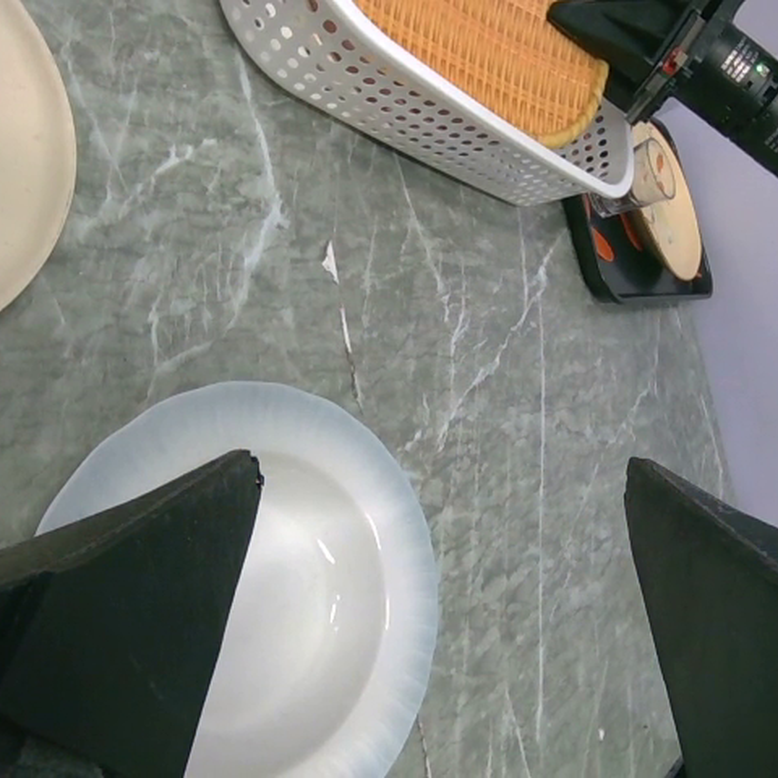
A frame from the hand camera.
Query: If the jaws kept going straight ahead, would they pass within 4 centimeters of the white plastic lattice bin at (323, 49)?
[1] No
[2] Yes
Result: 1
Query: What's the forward offset of the white plate at (329, 639) from the fingertips along the tool axis?
Result: 1.6 centimeters
Query: In gripper-forward terms, how far away is the white plastic lattice bin from the tips?
[1] 13.6 centimeters
[2] 24.8 centimeters
Result: 2
